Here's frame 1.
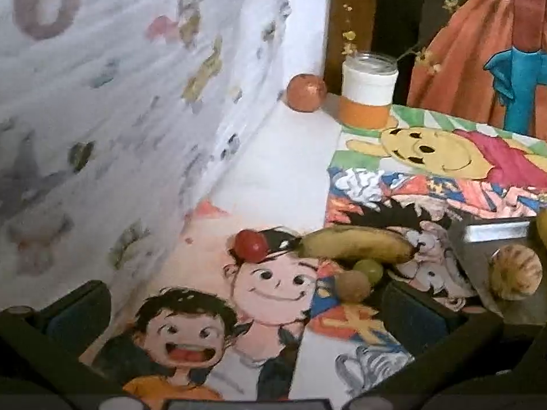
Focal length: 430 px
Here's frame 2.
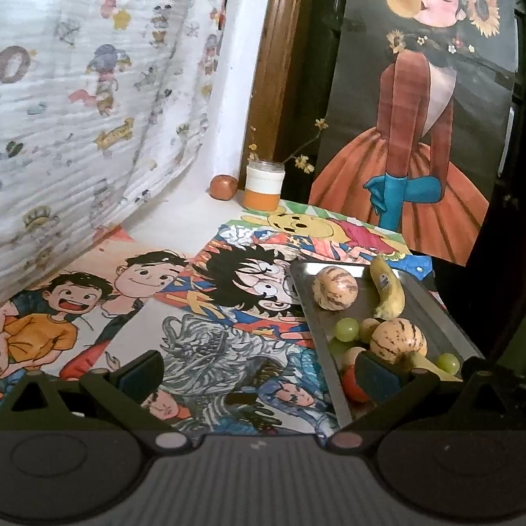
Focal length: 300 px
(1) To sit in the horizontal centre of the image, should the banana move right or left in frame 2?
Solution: left
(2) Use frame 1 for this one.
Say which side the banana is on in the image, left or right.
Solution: right
